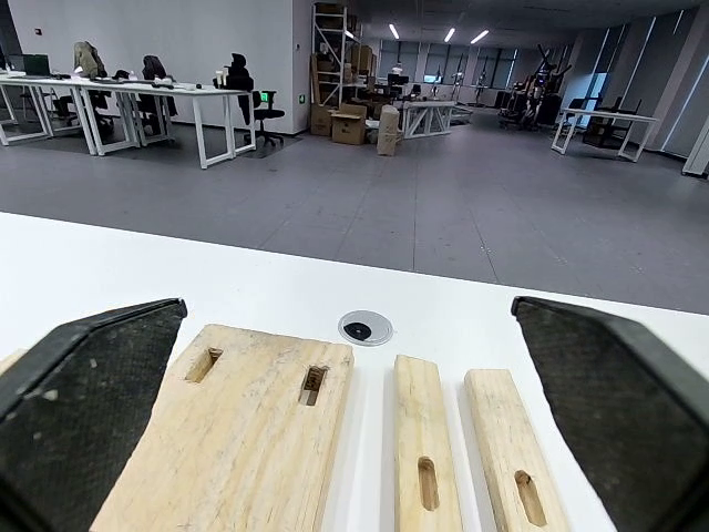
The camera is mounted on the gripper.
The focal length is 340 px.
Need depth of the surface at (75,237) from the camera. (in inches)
roughly 18.8 in
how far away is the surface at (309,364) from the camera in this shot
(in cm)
roughly 27.0 cm
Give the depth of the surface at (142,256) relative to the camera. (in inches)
roughly 17.5 in
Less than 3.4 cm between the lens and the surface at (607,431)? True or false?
false
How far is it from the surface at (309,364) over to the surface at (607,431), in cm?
roughly 22.6 cm
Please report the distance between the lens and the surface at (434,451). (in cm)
roughly 21.9 cm
